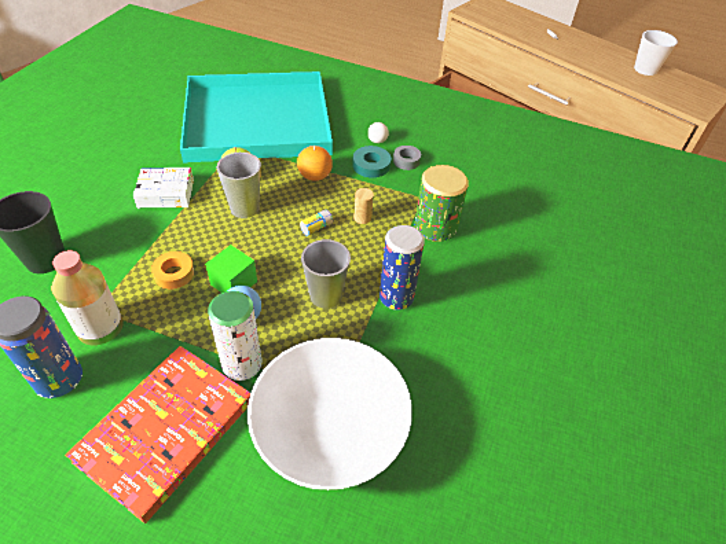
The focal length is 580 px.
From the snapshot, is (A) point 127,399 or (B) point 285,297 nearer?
(A) point 127,399

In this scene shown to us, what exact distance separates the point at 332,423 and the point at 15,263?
0.559 meters

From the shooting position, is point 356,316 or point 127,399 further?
point 356,316

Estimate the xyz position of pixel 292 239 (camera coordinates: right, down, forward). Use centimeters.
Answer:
(-11.7, -5.4, 95.1)

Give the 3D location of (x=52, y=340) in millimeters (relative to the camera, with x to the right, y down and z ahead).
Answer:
(-366, 80, 689)

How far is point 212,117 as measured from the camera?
115.7cm

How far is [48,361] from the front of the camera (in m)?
0.698

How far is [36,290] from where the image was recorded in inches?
33.98

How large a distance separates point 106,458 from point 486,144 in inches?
33.70

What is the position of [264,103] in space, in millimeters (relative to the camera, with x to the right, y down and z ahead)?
(-206, -352, 1197)

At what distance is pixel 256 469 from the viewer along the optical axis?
706 millimetres

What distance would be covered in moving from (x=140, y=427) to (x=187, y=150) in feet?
1.752

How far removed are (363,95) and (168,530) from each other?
0.916 m

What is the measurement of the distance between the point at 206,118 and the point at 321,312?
0.535 m

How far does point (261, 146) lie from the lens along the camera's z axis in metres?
1.064

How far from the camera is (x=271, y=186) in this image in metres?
1.034

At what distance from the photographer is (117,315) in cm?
80.7

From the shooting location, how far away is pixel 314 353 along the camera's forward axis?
0.761 m

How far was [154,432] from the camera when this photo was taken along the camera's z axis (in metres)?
0.708

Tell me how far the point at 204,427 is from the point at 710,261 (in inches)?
33.22
